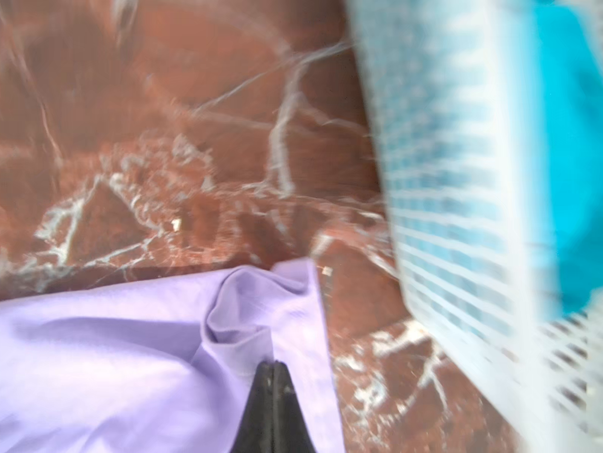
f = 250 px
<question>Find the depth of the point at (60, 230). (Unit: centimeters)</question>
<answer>12.5</answer>
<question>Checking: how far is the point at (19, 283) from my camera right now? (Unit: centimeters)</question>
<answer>11.9</answer>
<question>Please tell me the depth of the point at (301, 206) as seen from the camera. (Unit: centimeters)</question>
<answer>17.0</answer>
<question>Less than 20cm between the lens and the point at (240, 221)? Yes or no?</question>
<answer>Yes</answer>
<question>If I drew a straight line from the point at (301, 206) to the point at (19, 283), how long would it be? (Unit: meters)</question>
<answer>0.166</answer>
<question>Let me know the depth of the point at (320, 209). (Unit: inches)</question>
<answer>6.9</answer>
